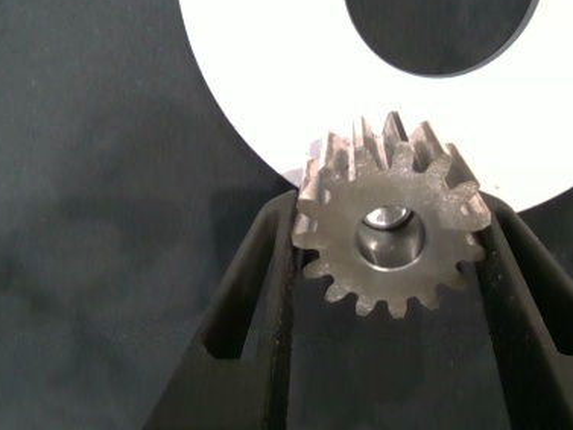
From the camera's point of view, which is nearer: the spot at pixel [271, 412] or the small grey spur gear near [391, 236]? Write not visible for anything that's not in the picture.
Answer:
Depth-wise, of the spot at pixel [271, 412] and the small grey spur gear near [391, 236], the nearer is the spot at pixel [271, 412].
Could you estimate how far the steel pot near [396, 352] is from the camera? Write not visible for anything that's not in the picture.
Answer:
not visible
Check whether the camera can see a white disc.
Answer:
Yes
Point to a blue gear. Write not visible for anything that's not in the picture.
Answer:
not visible
